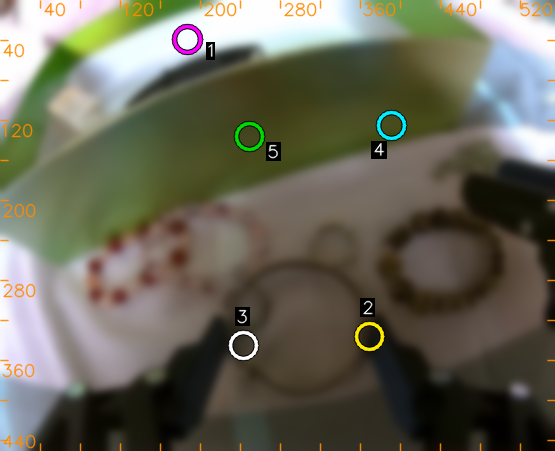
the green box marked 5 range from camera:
0.12 meters
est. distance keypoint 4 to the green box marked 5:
0.08 meters
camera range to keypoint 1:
0.23 meters
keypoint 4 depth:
0.14 meters
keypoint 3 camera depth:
0.12 meters
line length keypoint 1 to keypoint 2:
0.29 meters
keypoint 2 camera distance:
0.11 meters
